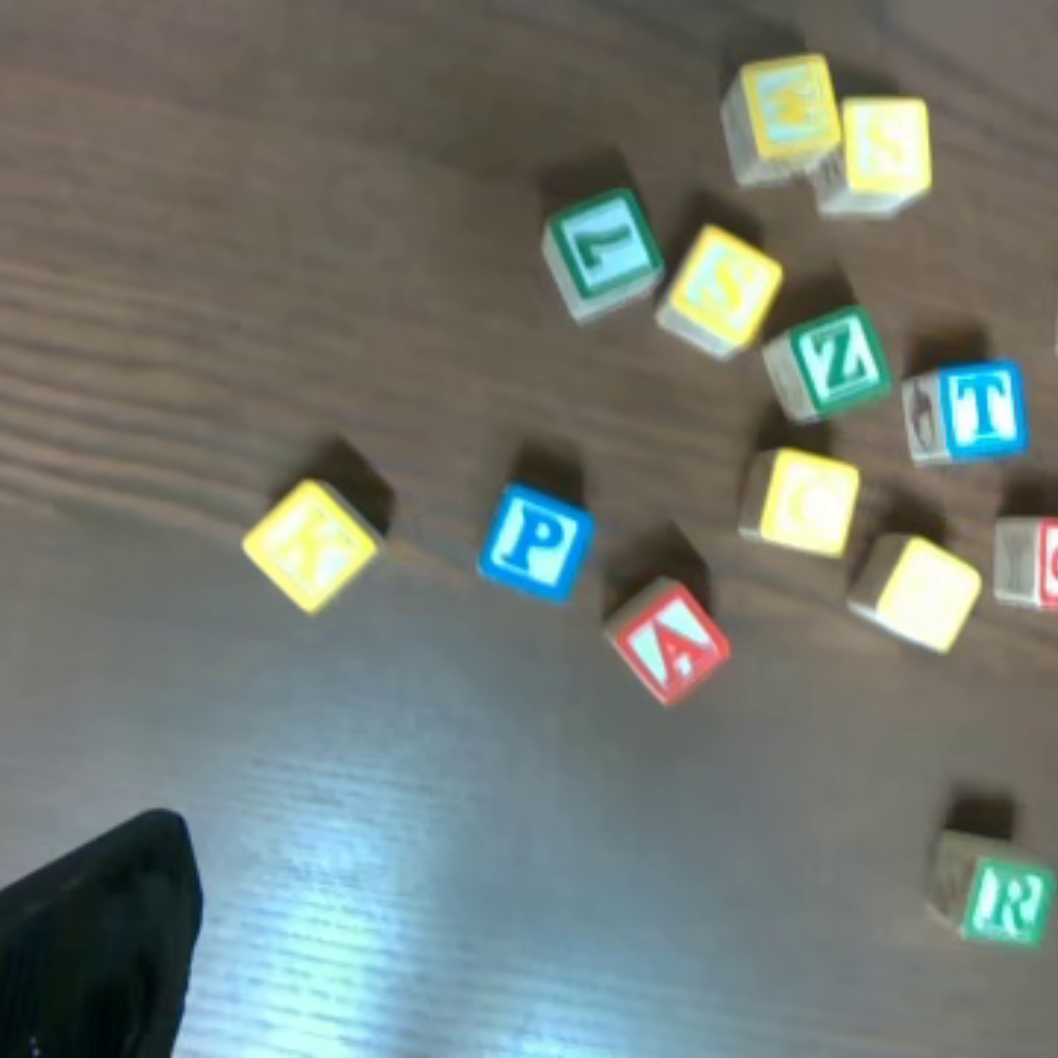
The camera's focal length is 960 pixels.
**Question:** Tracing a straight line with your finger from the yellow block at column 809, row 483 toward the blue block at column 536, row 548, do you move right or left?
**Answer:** left

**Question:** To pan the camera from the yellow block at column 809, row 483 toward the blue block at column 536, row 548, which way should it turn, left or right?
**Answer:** left

